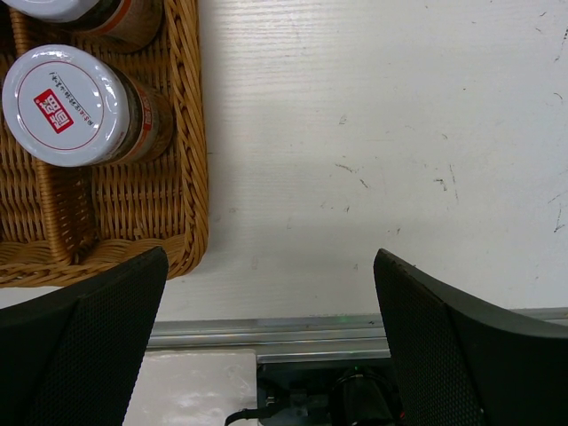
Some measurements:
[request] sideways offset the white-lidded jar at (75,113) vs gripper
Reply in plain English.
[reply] Roughly 101 millimeters to the left for the white-lidded jar at (75,113).
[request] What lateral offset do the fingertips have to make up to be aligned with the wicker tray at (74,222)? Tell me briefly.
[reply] 152 millimeters to the left.
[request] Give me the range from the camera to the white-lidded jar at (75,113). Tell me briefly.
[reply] It's 177 millimeters away.
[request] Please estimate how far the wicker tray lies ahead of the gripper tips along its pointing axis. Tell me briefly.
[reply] It's 78 millimeters.
